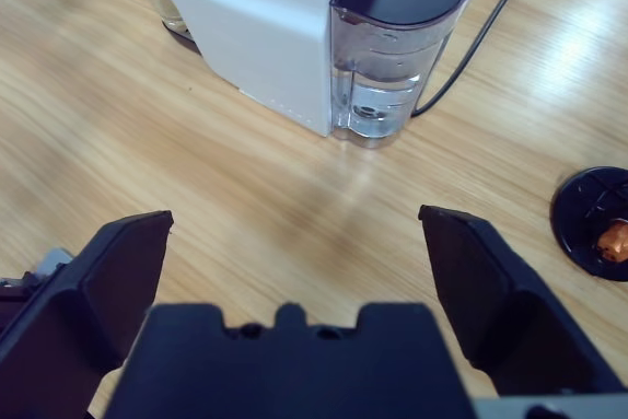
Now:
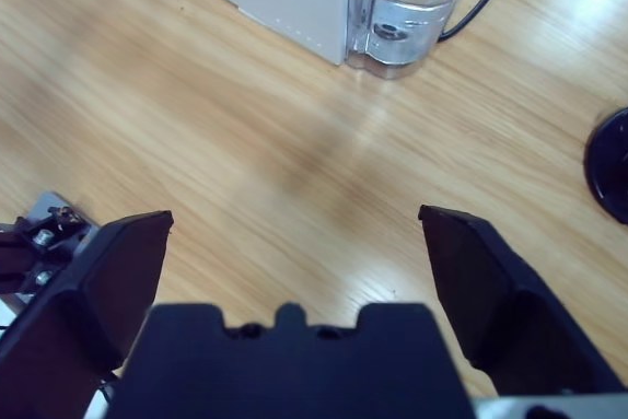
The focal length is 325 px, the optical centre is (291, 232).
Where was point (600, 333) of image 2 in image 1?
hidden
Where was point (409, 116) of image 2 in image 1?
[390, 180]
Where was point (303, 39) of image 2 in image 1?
[294, 116]
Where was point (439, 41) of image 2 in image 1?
[412, 116]
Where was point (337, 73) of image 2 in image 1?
[325, 144]
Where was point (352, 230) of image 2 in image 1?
[342, 283]
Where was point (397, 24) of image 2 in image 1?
[374, 106]
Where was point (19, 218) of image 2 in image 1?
[26, 273]
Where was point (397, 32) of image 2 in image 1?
[375, 112]
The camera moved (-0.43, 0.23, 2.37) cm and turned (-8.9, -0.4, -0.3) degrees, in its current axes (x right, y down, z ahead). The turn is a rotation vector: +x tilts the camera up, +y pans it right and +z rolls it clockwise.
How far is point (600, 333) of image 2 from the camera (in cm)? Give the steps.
Match in image 1: hidden, so can't triangulate
Depth by eye ≈ 27.2 cm
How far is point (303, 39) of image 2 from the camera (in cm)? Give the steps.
Match in image 1: (294, 116)
Lens distortion: small
With the camera's turn undone = (294, 116) rotated by (8.9, 0.4, 0.3) degrees = (297, 55)
Disparity in y = 55 - 39 = 16 px
Pixels from centre = 55 - 232 = -177 px
Depth = (focal length · move down - pixels from centre · move ahead) / disparity = (325 · 0.23 - (-177) · 2.37) / 16 = (74.75 - (-419.49)) / 16 = 494.24 / 16 = 30.9 cm
